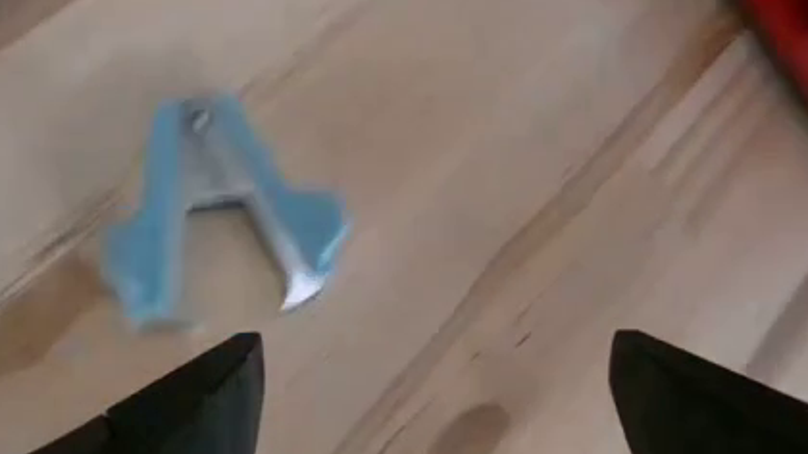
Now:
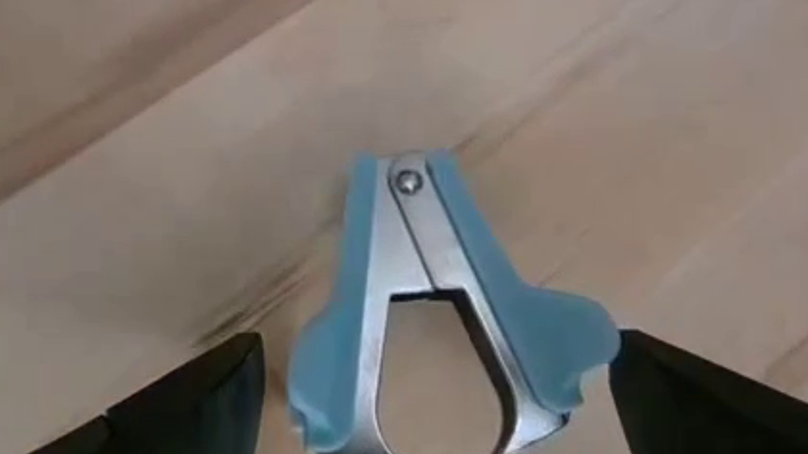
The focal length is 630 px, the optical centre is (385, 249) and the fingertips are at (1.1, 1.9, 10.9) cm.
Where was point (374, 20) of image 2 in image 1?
out of view
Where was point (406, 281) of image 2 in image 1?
[201, 192]
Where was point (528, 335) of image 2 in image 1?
[296, 226]
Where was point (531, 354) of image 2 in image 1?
[300, 239]
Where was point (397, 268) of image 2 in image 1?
[192, 184]
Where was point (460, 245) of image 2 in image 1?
[242, 164]
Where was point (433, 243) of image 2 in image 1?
[221, 163]
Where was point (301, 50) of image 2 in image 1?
[102, 18]
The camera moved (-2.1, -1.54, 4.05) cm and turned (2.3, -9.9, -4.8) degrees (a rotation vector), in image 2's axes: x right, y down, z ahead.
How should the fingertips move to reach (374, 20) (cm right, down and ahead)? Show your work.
In image 1: out of view, so can't triangulate
Depth ≈ 12.6 cm
Right of the camera = (x - centre x) × depth / focal length = (374 - 385) × 12.6 / 630 = -0.2 cm
Down from the camera = (y - centre y) × depth / focal length = (20 - 249) × 12.6 / 630 = -4.6 cm
From the fingertips = (right, down, depth) - fingertips = (-0.2, -4.6, 12.6) - (1.1, 1.9, 10.9) = (-1.3, -6.5, 1.7) cm
Is that point where the fingertips would close? no
